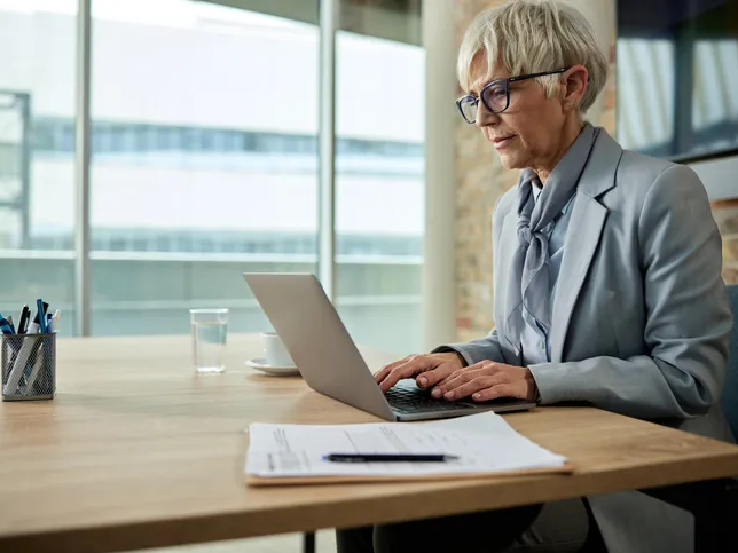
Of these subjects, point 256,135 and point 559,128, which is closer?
point 559,128

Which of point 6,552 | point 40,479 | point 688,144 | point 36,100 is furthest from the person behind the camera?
point 36,100

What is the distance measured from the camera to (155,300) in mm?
4065

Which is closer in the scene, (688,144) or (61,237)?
(688,144)

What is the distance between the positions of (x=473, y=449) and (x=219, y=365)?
79cm

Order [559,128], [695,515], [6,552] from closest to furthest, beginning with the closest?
[6,552]
[695,515]
[559,128]

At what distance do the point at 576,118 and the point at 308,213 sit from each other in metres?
3.09

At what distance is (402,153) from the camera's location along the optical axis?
181 inches

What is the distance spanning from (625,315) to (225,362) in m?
0.80

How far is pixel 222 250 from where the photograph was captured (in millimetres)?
4239

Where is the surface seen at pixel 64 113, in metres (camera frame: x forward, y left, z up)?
(3.80, 1.46, 0.78)

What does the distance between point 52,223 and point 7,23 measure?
3.14ft

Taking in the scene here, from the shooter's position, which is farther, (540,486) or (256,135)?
(256,135)

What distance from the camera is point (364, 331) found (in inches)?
180

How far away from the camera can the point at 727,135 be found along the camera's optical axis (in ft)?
6.70

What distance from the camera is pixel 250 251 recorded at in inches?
170

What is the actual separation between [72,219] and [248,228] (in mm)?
915

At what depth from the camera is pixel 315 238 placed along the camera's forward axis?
14.8ft

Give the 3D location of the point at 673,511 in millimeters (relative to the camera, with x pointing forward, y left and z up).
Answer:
(1053, -399, -308)

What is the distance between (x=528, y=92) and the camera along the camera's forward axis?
4.70 feet

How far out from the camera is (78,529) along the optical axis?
0.61 meters

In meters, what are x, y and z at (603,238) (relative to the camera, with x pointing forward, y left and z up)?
(1.30, -0.38, 0.06)

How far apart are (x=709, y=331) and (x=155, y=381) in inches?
35.5
